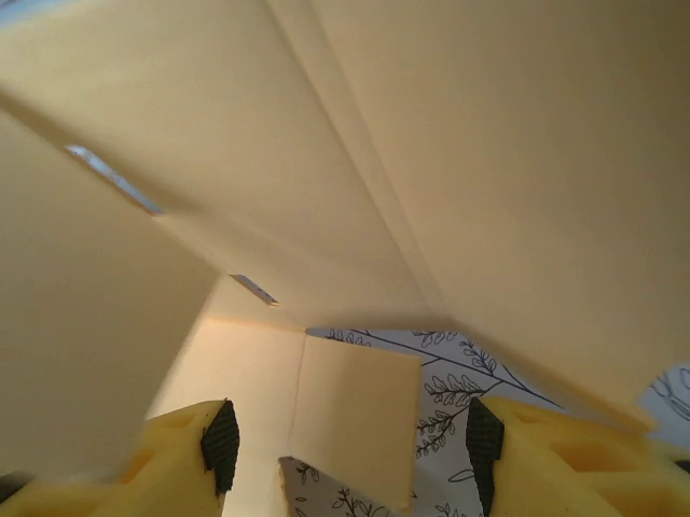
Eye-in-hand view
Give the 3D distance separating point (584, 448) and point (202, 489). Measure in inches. Somewhere around 2.6 in.
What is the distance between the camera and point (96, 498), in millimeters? About 57 mm from the camera.
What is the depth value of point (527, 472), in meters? Around 0.066 m.
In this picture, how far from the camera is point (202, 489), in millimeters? It's about 74 mm away.
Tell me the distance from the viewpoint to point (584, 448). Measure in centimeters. It's 7.1 cm away.
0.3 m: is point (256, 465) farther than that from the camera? Nope.
